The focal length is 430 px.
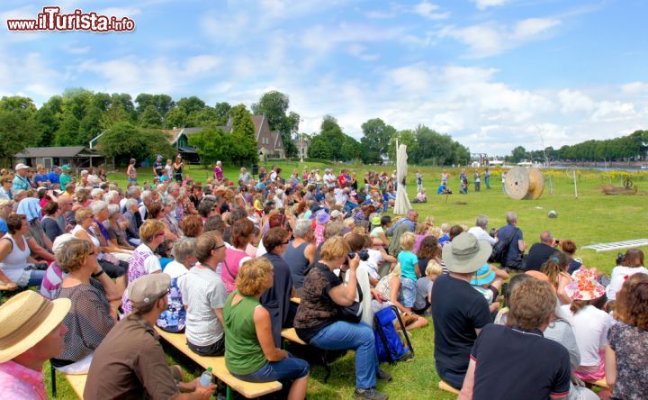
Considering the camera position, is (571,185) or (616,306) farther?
(571,185)

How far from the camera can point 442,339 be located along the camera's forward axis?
3.88 meters

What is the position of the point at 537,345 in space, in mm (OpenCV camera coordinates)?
(1292, 878, 2592)

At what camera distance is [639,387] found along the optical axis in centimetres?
299

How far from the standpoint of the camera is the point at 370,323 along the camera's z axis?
4.82 m

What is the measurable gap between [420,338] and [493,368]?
3.39m

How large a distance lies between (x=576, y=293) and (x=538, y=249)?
3.61 metres

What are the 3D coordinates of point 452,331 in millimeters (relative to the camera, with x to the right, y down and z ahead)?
(1117, 1149, 3736)

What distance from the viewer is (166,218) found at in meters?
9.30

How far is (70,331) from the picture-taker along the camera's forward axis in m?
3.73

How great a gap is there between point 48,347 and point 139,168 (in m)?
46.6

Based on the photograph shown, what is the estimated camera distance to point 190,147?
205 feet

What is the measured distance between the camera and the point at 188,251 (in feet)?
15.8

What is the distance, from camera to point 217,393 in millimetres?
4336

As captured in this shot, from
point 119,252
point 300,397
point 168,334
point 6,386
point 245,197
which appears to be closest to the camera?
point 6,386

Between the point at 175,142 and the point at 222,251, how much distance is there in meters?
59.2

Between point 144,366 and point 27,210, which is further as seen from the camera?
point 27,210

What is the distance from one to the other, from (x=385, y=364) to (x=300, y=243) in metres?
1.85

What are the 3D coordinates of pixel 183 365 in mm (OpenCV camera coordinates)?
(-1658, 1943, 5047)

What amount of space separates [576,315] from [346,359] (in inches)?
103

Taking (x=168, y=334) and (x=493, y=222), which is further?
(x=493, y=222)

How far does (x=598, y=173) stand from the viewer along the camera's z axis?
127ft

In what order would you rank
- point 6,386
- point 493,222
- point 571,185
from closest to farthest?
point 6,386 → point 493,222 → point 571,185
